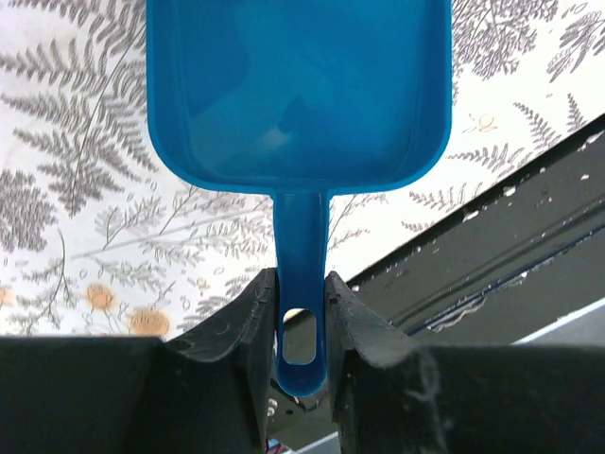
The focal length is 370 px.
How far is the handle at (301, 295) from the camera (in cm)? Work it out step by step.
Real size ≈ 8.0 cm
Opposite edges: (301, 193), (301, 396)
Size in pixels = 396 - 193 = 203 px
Distance from the camera = focal length × real size / size in pixels = 370 × 8.0 / 203 = 14.6 cm
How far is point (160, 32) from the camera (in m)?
0.135
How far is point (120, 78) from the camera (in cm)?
18.6
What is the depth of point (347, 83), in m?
0.152
